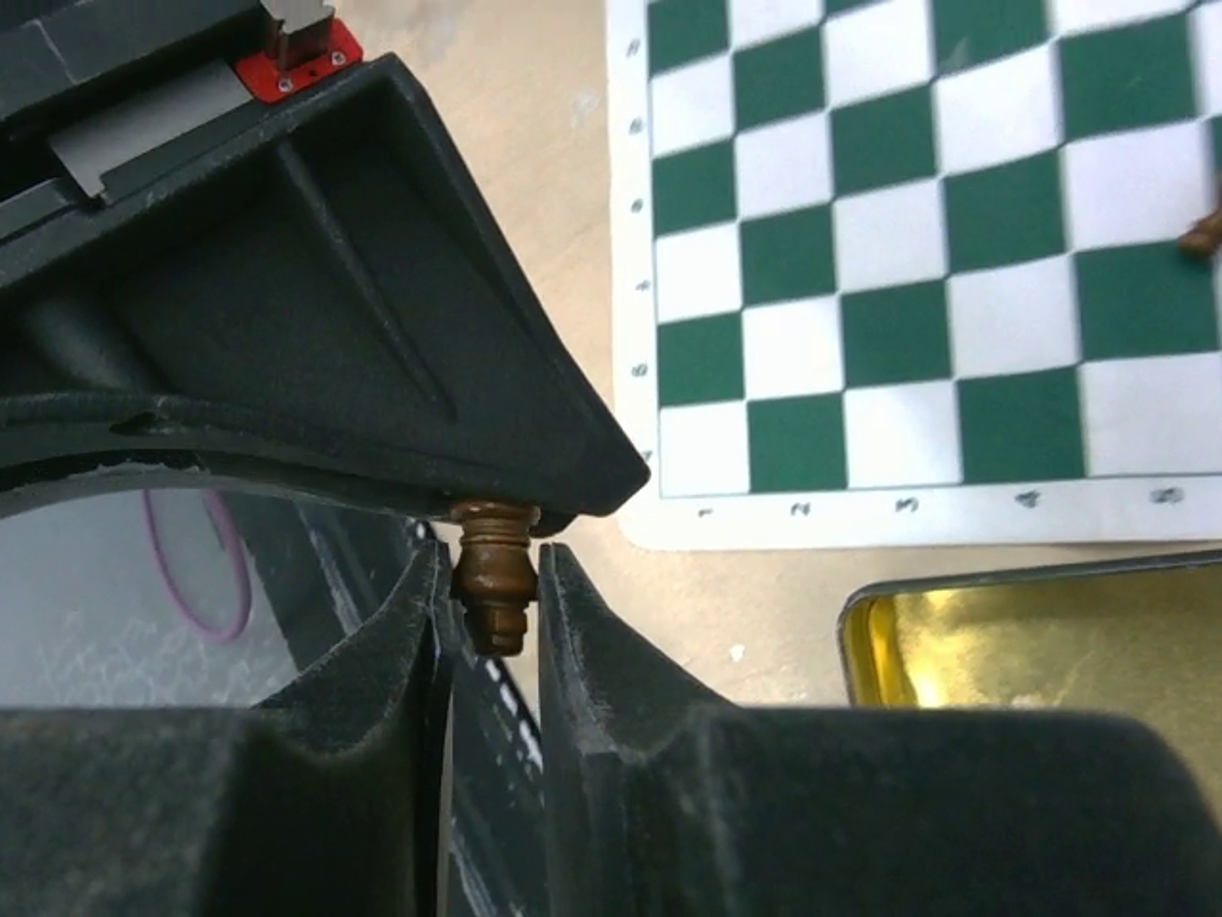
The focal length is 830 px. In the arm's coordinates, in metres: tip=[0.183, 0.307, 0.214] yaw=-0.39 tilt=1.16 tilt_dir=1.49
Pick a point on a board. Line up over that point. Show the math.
Board: pixel (938, 362)
Spot straight below the gripper: (804, 583)
Gap right in the picture ≈ 0.052 m
Gap up in the picture ≈ 0.076 m
Picture right, in the arm's axes = (cos(yaw), sin(yaw)) = (cos(-0.39), sin(-0.39)) = (0.925, -0.380)
Picture up, in the arm's axes = (-sin(yaw), cos(yaw)) = (0.380, 0.925)
Move = gap right × picture right + gap up × picture up = 0.052 × (0.925, -0.380) + 0.076 × (0.380, 0.925) = (0.077, 0.051) m
New position = tip + move = (0.183, 0.307) + (0.077, 0.051) = (0.260, 0.358) m
Distance to move = √(0.077² + 0.051²) = 0.092 m
Lined up before moving (within 0.02 m)? 0.092 ≥ 0.02, so no
